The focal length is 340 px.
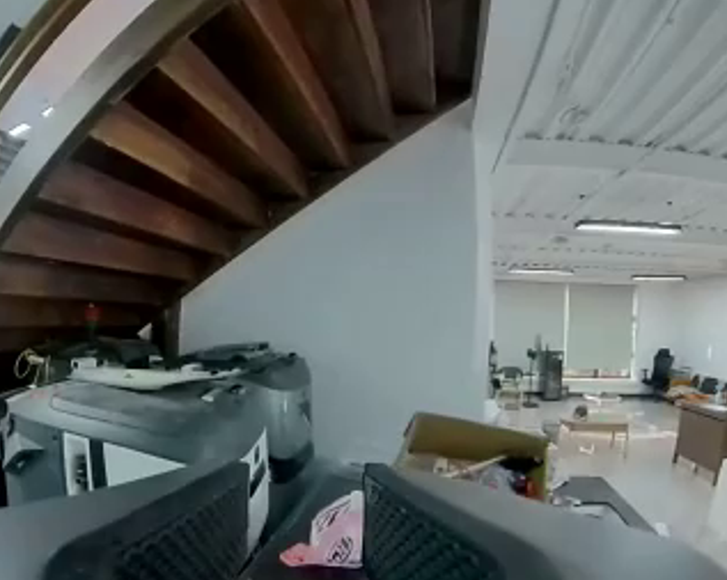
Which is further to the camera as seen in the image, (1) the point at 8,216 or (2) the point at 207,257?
(2) the point at 207,257

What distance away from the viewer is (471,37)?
4.481 ft

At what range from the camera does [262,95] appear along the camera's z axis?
112.4cm

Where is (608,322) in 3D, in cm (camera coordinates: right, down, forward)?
(393.4, 48.3, 508.3)

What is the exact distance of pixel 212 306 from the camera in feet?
6.345

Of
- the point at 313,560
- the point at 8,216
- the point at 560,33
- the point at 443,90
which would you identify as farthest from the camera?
the point at 443,90

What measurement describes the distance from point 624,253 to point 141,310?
224.81 inches

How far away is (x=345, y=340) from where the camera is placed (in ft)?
5.945

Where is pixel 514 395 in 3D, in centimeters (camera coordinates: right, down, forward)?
(235.0, 159.0, 509.5)

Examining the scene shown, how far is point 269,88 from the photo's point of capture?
1.087 m

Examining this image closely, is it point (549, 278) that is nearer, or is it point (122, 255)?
point (122, 255)

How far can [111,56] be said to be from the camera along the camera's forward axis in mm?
669

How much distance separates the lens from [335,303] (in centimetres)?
182.5

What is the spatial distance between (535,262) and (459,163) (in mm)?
3906

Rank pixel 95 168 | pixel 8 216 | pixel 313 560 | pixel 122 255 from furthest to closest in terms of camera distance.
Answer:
pixel 122 255 > pixel 95 168 > pixel 8 216 > pixel 313 560

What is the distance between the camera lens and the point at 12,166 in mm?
729

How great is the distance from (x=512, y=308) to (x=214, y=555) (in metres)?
6.003

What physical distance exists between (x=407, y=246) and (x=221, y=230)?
1.000 m

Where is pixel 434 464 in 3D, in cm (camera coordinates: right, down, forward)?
(29.0, 67.1, 126.3)

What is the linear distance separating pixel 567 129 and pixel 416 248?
1466 mm

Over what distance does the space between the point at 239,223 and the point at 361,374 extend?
1039 mm

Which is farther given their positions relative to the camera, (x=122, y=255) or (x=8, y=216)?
(x=122, y=255)

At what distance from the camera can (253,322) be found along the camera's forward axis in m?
1.889
